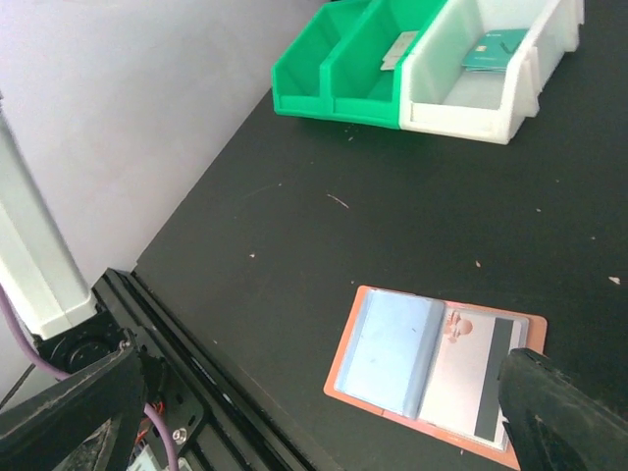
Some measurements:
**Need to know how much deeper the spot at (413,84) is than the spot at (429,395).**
It's 0.119 metres deeper.

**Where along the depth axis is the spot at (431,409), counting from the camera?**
Close to 0.280 metres.

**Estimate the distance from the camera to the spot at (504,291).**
I'd estimate 0.303 metres.

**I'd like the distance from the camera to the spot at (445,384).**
0.284 metres.

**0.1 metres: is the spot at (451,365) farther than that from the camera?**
Yes.

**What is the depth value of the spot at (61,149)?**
It's about 0.586 metres away.

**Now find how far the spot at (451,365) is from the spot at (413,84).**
Around 0.283 metres.

